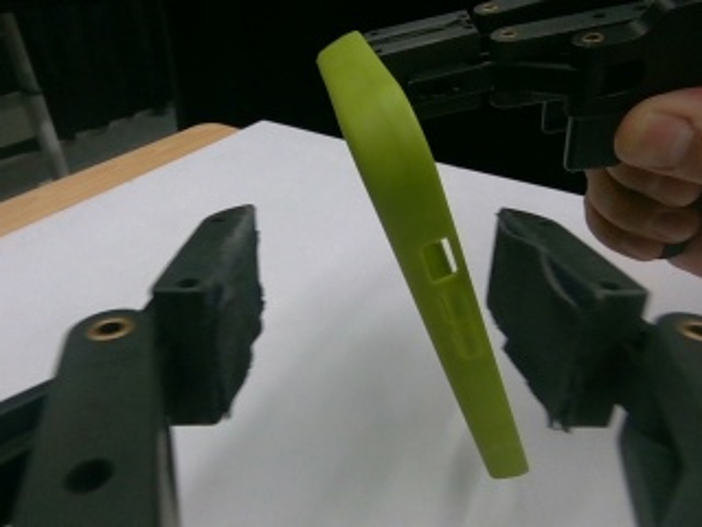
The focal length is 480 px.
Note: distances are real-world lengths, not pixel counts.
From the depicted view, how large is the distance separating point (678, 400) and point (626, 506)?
185mm

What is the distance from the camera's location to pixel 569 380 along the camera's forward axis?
0.082 m

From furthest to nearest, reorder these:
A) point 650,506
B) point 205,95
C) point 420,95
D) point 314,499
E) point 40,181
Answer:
point 40,181, point 205,95, point 314,499, point 420,95, point 650,506

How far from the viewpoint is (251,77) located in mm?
1453

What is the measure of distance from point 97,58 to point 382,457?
94.57 inches

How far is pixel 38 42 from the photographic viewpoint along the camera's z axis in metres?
1.865

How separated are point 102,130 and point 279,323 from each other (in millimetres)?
2346

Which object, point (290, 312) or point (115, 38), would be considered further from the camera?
point (115, 38)

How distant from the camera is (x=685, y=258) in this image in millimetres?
187

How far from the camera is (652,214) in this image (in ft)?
0.563

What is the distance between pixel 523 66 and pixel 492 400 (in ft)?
0.308

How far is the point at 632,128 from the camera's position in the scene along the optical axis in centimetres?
12.6

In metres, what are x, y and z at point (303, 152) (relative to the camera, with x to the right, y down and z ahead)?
(-0.051, -0.118, 0.507)

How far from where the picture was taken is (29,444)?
6.5 centimetres

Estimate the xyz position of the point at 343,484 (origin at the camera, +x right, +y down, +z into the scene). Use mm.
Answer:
(-4, 98, 211)

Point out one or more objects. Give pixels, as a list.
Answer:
- case (426,251)

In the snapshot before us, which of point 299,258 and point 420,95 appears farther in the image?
point 299,258

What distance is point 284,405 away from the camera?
0.244 metres
